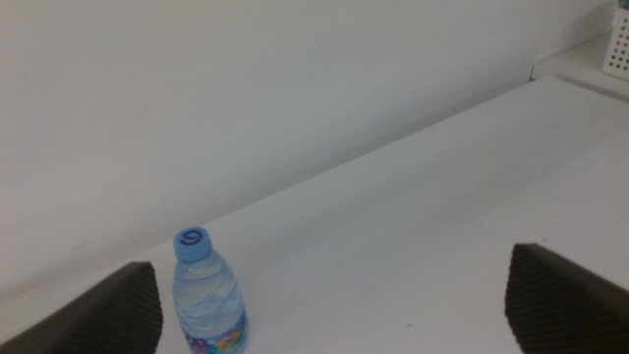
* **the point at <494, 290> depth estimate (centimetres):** 53
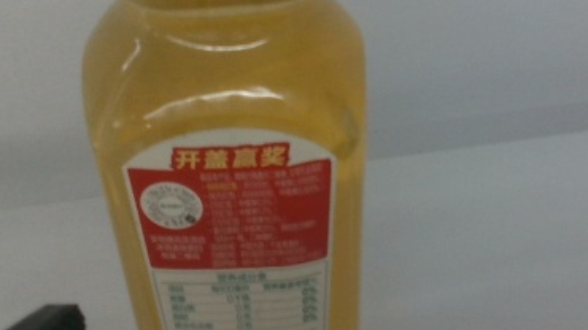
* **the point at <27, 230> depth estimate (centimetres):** 32
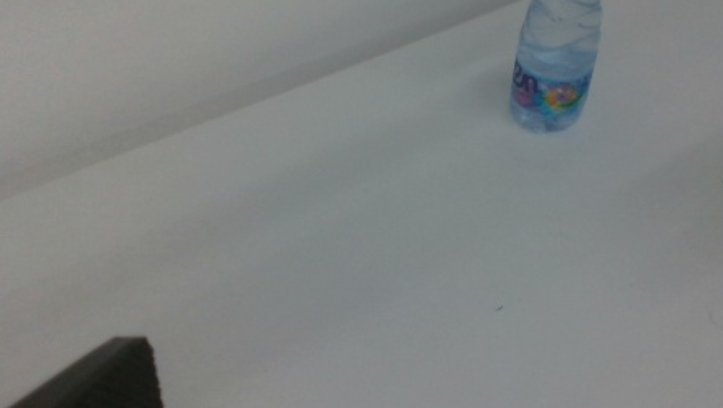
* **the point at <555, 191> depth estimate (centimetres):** 57
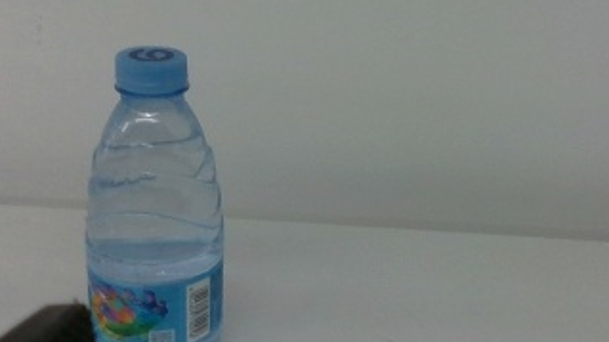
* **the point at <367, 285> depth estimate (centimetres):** 55
